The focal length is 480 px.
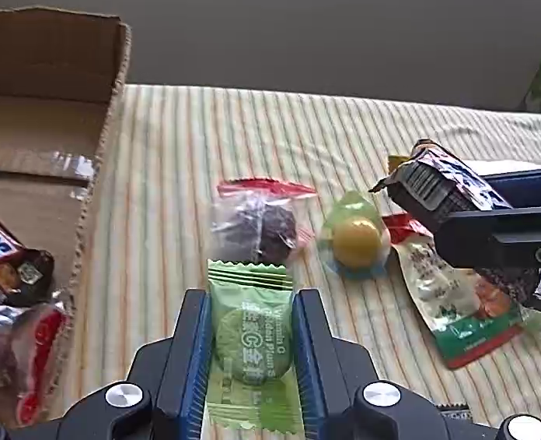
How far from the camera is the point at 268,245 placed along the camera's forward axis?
22.0 centimetres

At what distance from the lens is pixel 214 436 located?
0.177 m

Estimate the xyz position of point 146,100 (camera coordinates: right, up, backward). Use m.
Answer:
(-0.087, 0.083, -0.319)

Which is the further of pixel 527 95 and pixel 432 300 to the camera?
pixel 527 95

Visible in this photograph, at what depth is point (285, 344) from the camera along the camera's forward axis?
117 millimetres

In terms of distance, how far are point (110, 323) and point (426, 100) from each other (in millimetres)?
884

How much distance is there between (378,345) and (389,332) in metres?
0.011

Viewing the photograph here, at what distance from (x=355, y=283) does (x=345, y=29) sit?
0.651 metres

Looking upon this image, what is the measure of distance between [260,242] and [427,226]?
0.086 meters

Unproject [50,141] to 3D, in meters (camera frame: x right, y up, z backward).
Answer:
(-0.134, 0.046, -0.267)

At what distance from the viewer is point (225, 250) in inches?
8.81

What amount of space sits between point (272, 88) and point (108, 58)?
586mm

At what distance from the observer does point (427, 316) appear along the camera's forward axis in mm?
237

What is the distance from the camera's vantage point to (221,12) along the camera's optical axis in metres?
0.717

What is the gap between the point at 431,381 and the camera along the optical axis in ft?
0.710

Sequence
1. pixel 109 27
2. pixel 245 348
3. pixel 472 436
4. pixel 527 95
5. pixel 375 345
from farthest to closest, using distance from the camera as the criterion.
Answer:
pixel 527 95, pixel 109 27, pixel 375 345, pixel 245 348, pixel 472 436

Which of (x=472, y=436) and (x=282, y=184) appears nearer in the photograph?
(x=472, y=436)

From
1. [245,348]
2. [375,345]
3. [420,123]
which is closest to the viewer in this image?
[245,348]

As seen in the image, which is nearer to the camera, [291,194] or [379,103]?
[291,194]

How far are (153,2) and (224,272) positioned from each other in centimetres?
67.5

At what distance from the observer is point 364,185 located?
0.308m

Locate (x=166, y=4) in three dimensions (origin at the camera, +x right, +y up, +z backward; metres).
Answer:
(-0.162, 0.337, -0.684)

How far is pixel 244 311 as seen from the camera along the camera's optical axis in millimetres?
118
